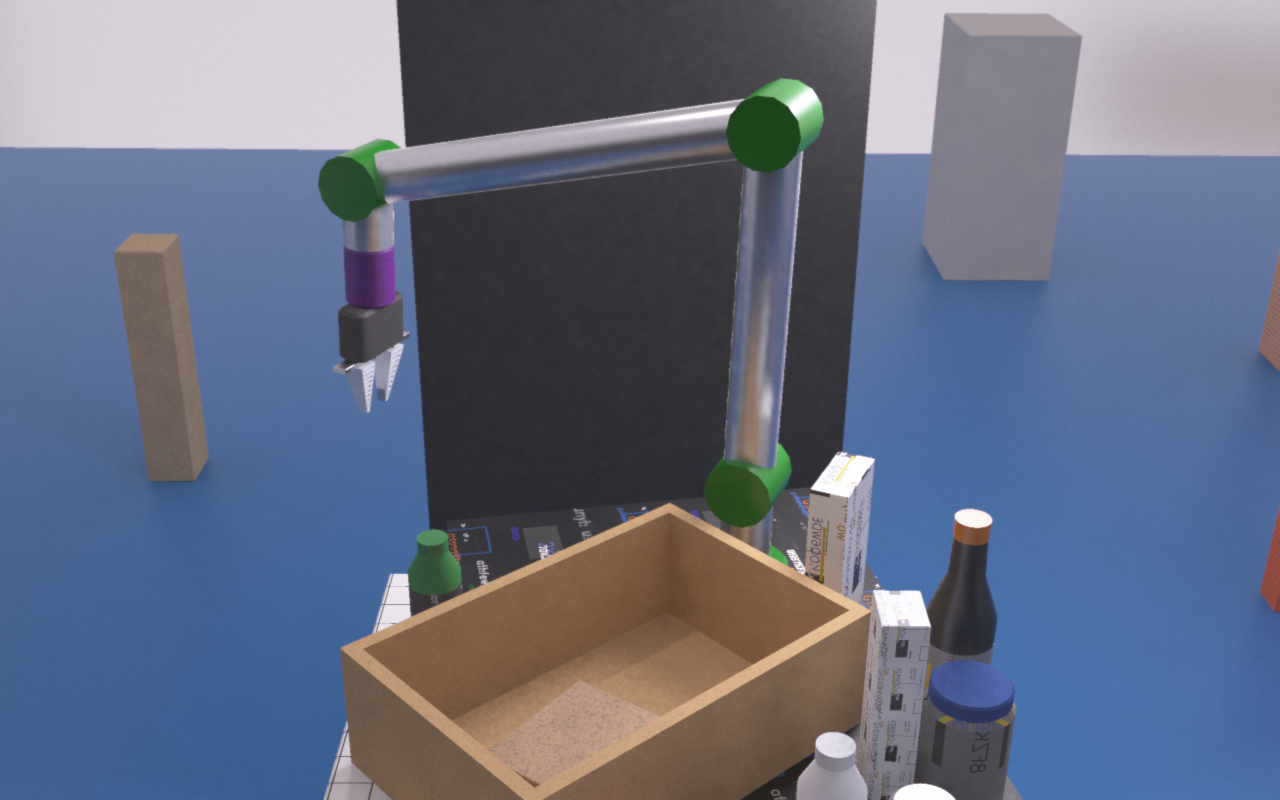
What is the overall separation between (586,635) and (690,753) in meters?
0.272

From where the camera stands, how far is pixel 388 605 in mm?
1467

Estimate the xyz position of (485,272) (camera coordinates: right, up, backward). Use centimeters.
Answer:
(-19.0, 15.7, -174.2)

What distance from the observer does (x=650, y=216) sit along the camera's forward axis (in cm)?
171.3

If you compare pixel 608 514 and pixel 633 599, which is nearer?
pixel 633 599

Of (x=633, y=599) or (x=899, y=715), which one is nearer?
(x=899, y=715)

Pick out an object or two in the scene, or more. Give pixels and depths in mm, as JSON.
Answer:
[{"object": "box", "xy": [893, 691], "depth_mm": 1111}]

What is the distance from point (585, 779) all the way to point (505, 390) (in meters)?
0.827

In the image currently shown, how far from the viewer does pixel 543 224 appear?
5.631 ft

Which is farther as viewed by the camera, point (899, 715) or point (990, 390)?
point (990, 390)

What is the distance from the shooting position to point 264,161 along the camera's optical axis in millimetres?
5567

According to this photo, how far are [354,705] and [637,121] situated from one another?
586mm

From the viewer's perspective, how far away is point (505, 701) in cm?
131.5

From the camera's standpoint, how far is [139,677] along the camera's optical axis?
8.201ft

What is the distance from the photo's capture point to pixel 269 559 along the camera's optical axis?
2.863 meters

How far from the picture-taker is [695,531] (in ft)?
4.530

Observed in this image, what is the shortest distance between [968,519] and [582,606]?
391 millimetres

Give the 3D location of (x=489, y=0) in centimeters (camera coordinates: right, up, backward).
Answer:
(-17.1, 45.3, -160.5)
